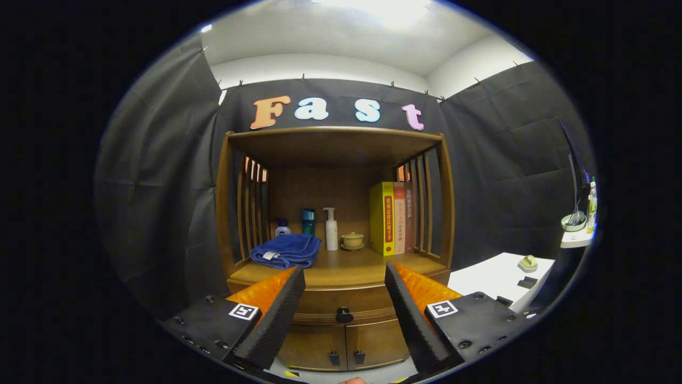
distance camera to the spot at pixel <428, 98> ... 149.5 centimeters
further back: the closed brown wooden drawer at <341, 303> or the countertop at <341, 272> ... The countertop
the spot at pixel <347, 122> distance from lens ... 117.2 centimeters
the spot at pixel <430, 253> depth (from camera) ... 47.4 centimeters
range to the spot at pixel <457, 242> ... 124.8 centimeters
